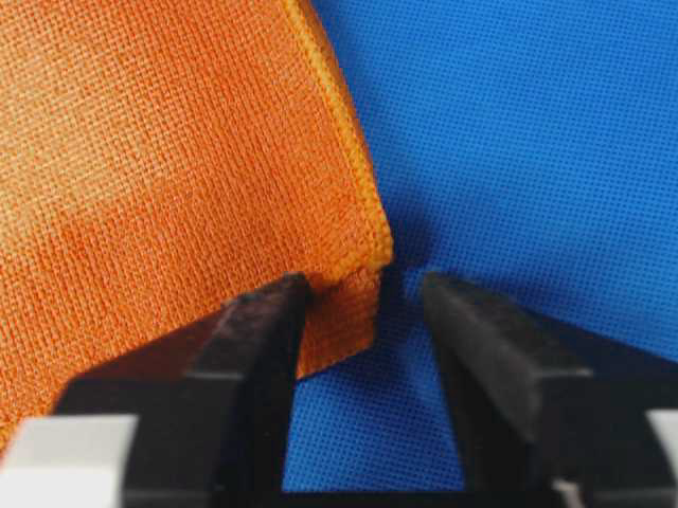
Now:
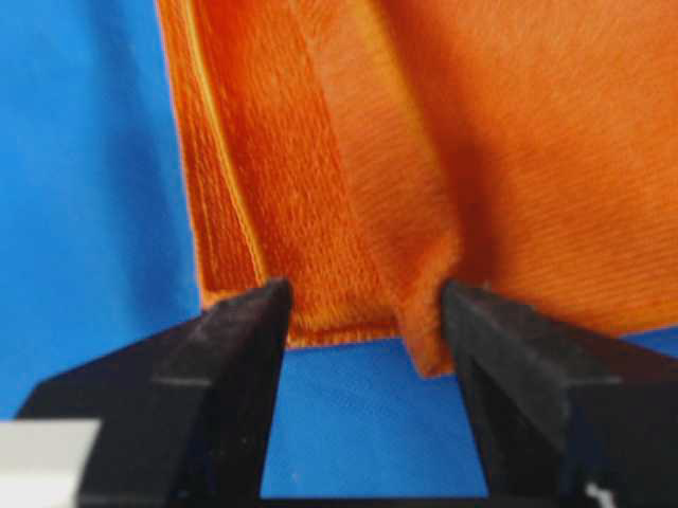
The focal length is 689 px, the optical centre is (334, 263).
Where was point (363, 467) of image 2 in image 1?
out of view
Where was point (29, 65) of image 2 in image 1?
out of view
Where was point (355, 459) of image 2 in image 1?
out of view
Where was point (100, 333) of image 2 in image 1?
out of view
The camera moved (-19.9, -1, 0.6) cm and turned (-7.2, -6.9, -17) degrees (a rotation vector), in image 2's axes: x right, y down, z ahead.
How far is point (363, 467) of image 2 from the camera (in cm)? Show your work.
Same point in image 1: out of view, so can't triangulate
Estimated depth ~ 19.7 cm
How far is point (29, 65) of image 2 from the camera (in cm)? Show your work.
Same point in image 1: out of view, so can't triangulate
Estimated depth ~ 21.6 cm
